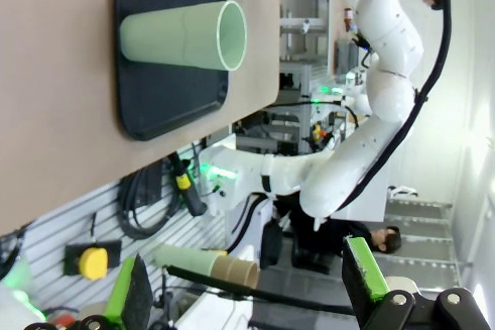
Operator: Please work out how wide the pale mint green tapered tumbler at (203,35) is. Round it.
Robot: 0.07 m.
